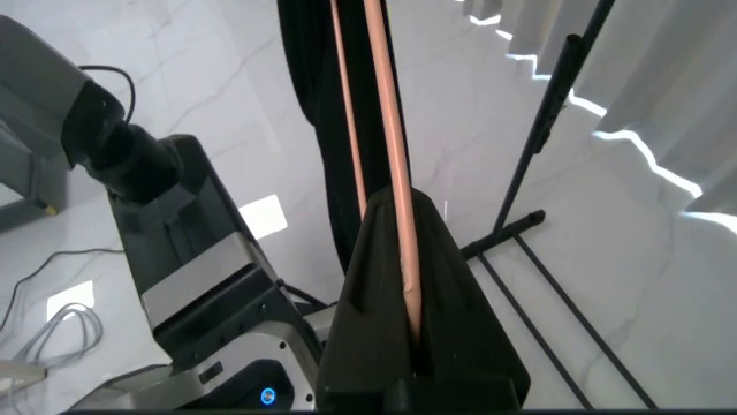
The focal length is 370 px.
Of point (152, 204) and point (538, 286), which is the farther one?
point (538, 286)

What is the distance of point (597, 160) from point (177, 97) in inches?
68.89

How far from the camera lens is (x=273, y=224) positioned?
131.1 cm

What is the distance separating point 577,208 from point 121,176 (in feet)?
4.22

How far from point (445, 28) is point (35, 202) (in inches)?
71.95

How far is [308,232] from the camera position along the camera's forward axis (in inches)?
50.60

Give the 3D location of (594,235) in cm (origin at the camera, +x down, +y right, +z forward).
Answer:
(8.8, 73.9, 119.3)

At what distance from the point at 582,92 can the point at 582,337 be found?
3.009 ft

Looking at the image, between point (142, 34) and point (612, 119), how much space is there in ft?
7.38

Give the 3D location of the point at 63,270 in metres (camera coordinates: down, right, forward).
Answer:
(0.211, -1.032, 1.259)

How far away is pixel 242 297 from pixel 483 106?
1348mm

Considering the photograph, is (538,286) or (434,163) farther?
(434,163)

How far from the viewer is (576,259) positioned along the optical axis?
1.16m

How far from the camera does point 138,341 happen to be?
1.10 m

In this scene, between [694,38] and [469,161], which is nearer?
[694,38]

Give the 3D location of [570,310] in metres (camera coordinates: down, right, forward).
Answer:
(0.300, 0.602, 1.087)

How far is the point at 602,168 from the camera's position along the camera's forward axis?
1.30 metres

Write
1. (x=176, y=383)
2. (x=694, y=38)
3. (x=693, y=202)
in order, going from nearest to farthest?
1. (x=176, y=383)
2. (x=694, y=38)
3. (x=693, y=202)

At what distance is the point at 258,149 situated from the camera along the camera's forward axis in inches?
58.80

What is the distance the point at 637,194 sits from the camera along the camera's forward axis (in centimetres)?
124.2

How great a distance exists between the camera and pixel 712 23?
0.95 meters

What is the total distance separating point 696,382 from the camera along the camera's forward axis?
0.96m

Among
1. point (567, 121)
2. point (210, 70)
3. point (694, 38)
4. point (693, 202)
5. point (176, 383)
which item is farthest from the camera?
point (210, 70)
